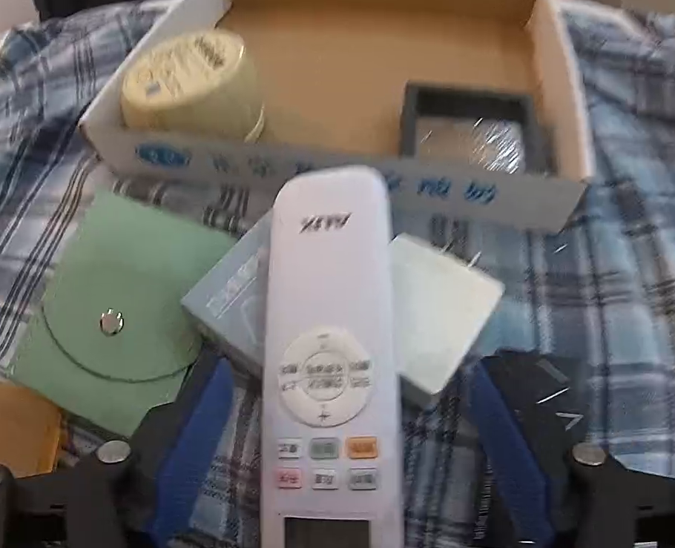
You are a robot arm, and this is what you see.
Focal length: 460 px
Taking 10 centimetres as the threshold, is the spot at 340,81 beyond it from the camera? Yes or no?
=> yes
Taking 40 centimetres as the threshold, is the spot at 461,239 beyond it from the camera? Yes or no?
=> no
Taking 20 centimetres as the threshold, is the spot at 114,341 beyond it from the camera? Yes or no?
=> no
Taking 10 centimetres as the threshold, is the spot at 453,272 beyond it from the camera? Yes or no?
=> yes
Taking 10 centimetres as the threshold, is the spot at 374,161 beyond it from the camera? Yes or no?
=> yes
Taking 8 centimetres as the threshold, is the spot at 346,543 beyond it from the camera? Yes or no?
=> yes
